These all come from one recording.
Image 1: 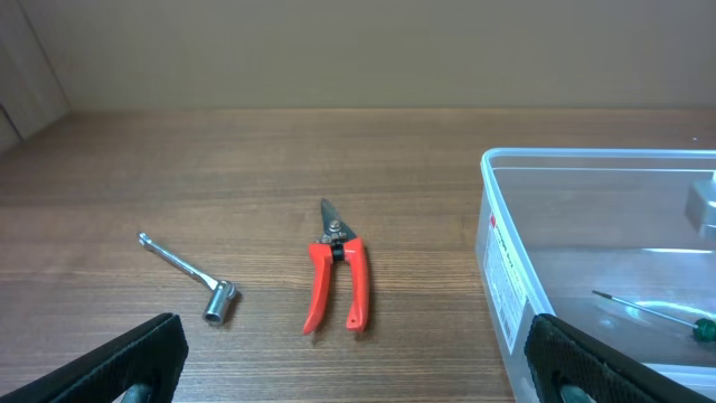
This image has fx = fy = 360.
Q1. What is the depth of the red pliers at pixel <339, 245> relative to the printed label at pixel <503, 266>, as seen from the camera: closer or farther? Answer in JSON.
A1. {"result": "farther"}

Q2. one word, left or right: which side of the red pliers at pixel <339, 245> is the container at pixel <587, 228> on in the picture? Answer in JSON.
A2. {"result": "right"}

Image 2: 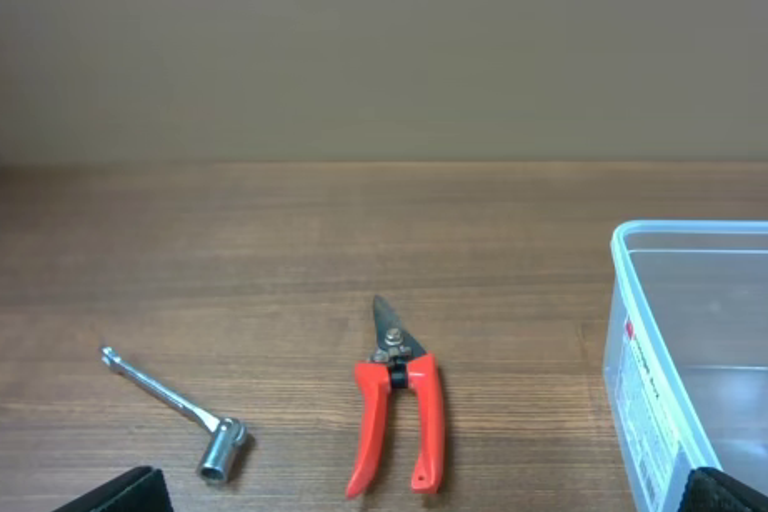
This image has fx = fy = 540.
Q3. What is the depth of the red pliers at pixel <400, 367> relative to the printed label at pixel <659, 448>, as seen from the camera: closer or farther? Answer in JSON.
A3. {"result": "farther"}

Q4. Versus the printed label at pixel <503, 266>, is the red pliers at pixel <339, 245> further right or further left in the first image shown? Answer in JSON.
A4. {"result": "left"}

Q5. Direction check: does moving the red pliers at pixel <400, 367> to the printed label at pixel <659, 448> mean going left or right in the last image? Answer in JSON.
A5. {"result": "right"}

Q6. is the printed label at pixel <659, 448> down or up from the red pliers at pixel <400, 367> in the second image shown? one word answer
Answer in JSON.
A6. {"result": "down"}

